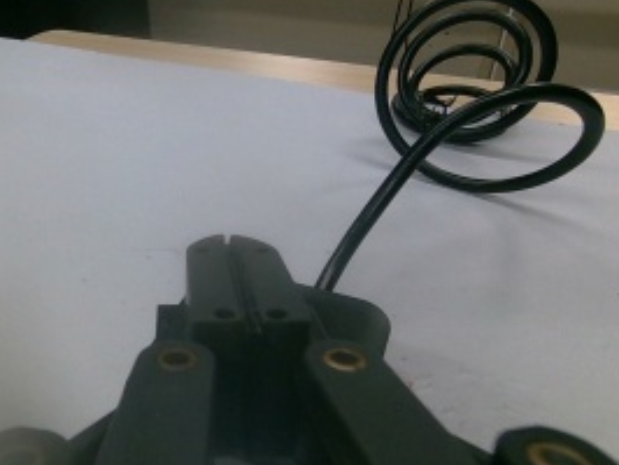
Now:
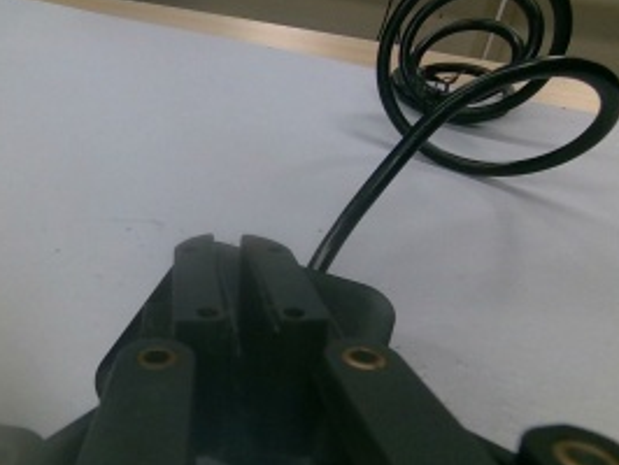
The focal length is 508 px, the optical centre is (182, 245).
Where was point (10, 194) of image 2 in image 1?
[38, 229]
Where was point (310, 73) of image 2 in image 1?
[315, 102]
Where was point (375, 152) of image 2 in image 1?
[379, 175]
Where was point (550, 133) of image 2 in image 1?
[546, 149]
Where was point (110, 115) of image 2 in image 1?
[127, 151]
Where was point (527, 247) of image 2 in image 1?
[526, 259]
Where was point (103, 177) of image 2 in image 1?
[123, 210]
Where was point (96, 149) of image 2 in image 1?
[115, 184]
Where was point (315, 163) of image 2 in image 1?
[321, 188]
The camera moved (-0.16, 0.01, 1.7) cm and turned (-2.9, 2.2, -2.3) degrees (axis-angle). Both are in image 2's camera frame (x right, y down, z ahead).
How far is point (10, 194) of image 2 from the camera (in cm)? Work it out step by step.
In image 1: (38, 229)
Lens distortion: small
Corrected for the turn = (38, 229) rotated by (2.9, -2.2, 2.3) degrees = (17, 197)
Shift in x = 17 - 10 = 7 px, too small to triangulate
Estimated depth ≈ 27.0 cm
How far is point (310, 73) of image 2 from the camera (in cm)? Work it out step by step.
In image 1: (315, 102)
Lens distortion: small
Corrected for the turn = (315, 102) rotated by (2.9, -2.2, 2.3) degrees = (302, 80)
Shift in x = 302 - 310 = -8 px, too small to triangulate
Estimated depth ≈ 35.1 cm
